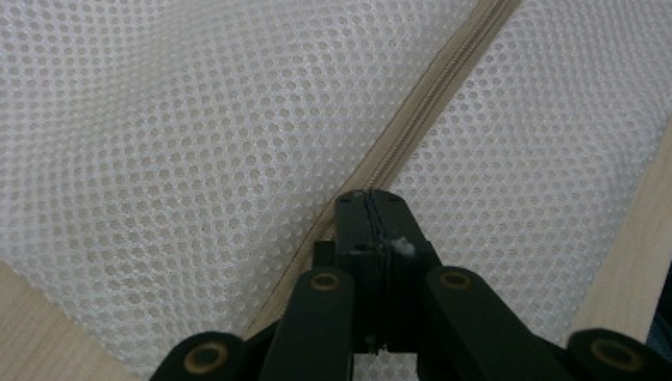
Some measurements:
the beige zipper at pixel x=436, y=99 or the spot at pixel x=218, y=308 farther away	the beige zipper at pixel x=436, y=99
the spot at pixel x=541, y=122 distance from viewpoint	132 millimetres
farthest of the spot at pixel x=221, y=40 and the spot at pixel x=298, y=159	the spot at pixel x=221, y=40
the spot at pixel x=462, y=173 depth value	112 millimetres
